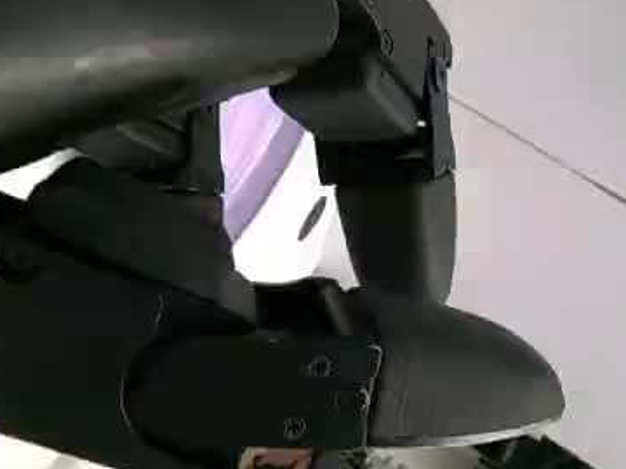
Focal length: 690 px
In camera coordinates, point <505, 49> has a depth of 20.9 inches.
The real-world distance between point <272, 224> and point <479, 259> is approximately 8.8 inches.
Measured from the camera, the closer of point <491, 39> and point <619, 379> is point <491, 39>.
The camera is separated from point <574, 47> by 19.6 inches.
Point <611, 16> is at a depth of 18.5 inches.
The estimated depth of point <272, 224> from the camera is 22.5 inches.
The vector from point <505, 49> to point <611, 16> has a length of 3.4 inches.
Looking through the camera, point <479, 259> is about 26.4 inches away.
